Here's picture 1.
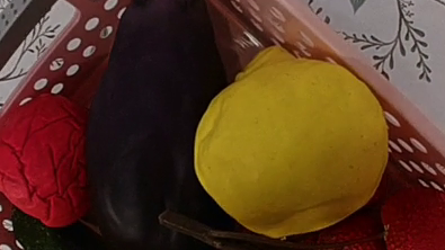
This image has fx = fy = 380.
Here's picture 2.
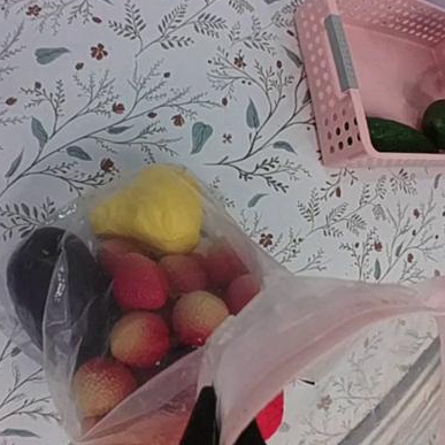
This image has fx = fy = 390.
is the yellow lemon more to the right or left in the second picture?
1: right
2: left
2
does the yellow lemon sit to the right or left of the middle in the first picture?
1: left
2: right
2
